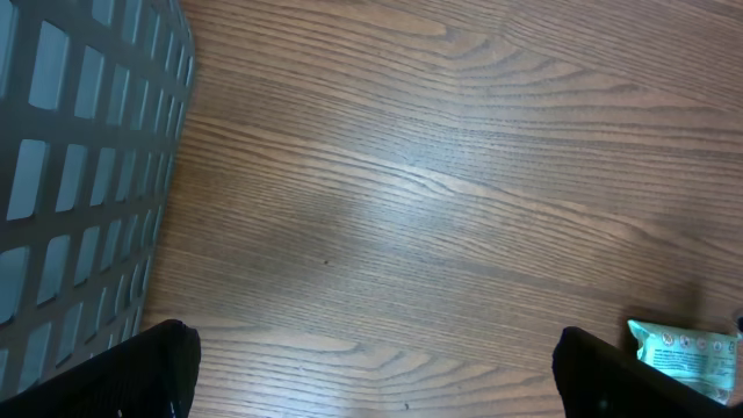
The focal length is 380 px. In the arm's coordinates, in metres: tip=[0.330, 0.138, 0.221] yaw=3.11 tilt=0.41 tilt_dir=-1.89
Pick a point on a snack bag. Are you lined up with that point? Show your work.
Snack bag: at (692, 354)
Going straight down, the gripper lands at: (340, 232)
Gap right in the image ≈ 0.333 m
Gap up in the image ≈ -0.120 m
Image right, in the arm's axes = (cos(yaw), sin(yaw)) = (cos(3.11), sin(3.11)) = (-1.000, 0.032)
Image up, in the arm's axes = (-sin(yaw), cos(yaw)) = (-0.032, -1.000)
Move = gap right · image right + gap up · image up = 0.333 · (-1.000, 0.032) + (-0.120) · (-0.032, -1.000) = (-0.329, 0.131) m
Target = tip + move = (0.330, 0.138) + (-0.329, 0.131) = (0.001, 0.269) m
Distance to move = √((-0.329)² + 0.131²) = 0.354 m
Lined up (within 0.02 m)? 0.354 ≥ 0.02, so no
